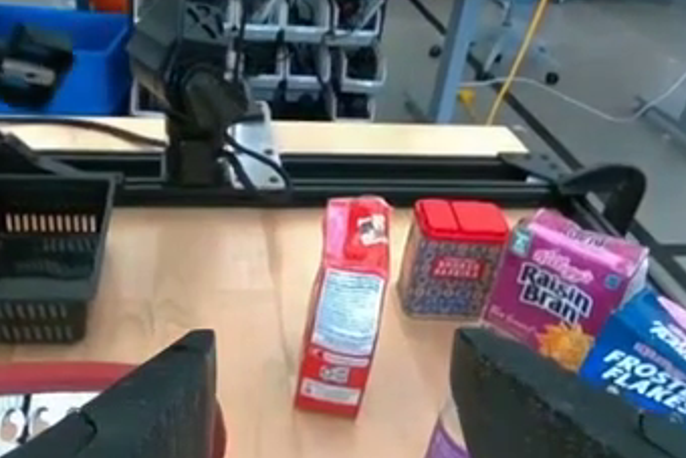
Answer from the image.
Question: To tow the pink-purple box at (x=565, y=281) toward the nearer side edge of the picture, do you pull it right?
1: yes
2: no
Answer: 1

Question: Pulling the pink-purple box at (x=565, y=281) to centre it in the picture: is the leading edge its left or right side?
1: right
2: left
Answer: 2

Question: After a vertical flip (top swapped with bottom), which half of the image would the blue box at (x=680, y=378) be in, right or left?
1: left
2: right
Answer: 2

